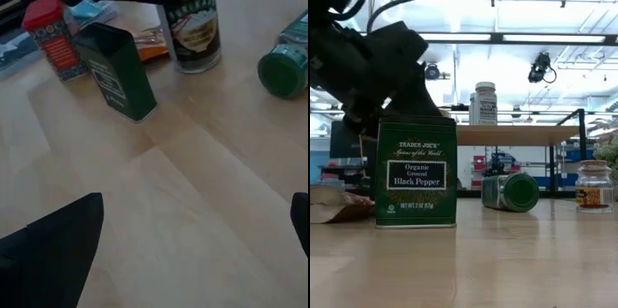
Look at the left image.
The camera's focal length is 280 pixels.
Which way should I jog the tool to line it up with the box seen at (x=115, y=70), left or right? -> left
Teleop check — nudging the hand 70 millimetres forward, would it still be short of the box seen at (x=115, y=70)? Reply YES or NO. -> YES
